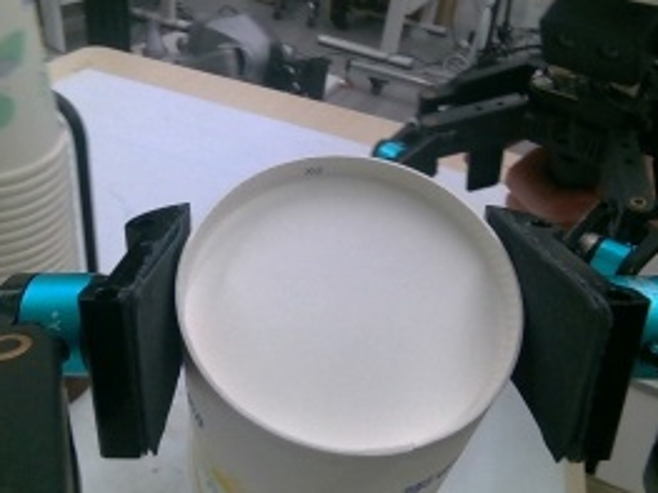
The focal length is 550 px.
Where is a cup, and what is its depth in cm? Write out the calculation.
Pixel: (351, 311)
Edges: (188, 349), (516, 349)
Span in pixels = 516 - 188 = 328 px
Physical span ≈ 5.0 cm
Distance from the camera = focal length · physical span / span in pixels = 550 · 5.0 / 328 = 8.4 cm
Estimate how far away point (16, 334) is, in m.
0.072
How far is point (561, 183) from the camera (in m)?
0.258
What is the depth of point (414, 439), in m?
0.076
